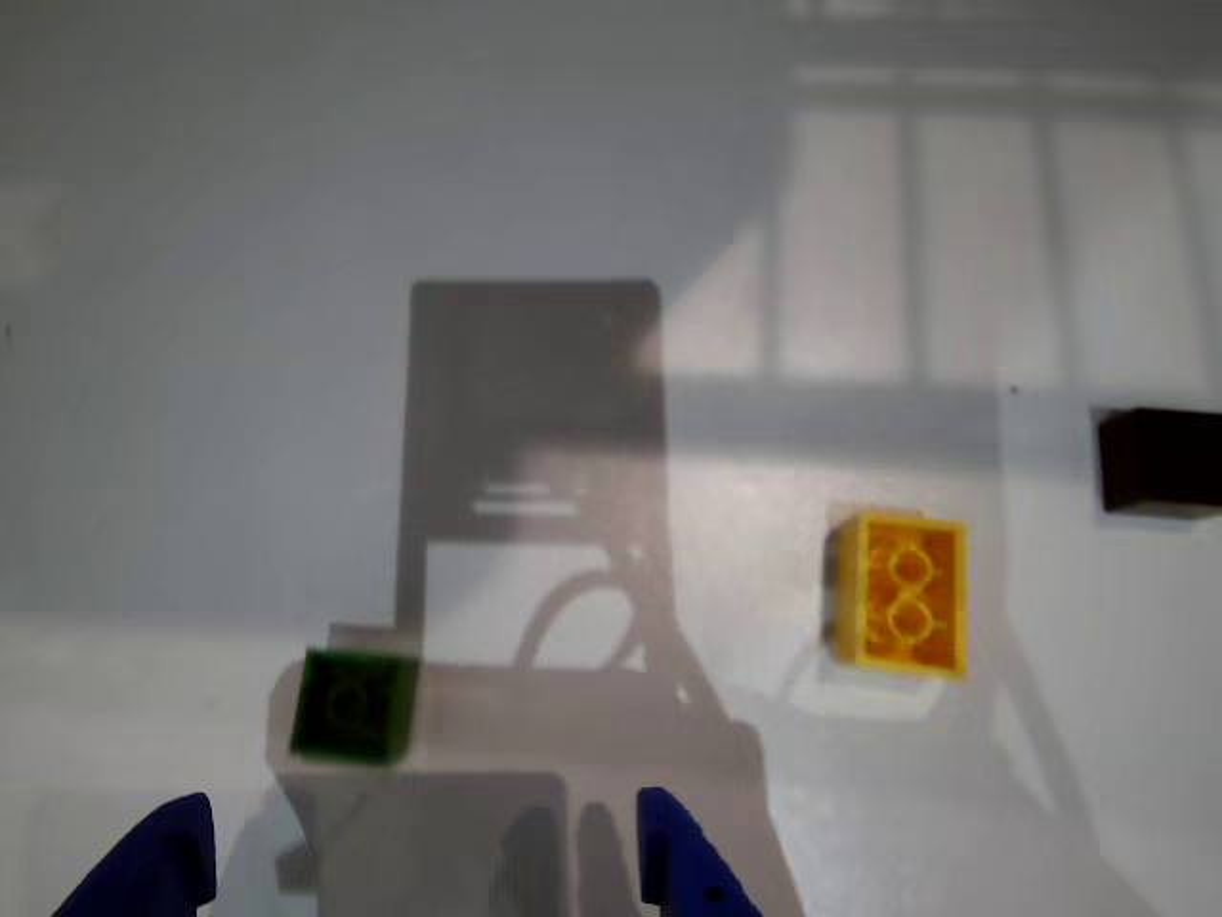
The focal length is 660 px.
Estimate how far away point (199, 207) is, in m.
0.149
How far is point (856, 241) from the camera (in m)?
0.133
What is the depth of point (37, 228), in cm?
15.3
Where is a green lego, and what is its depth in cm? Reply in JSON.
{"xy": [350, 703], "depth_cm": 11.5}
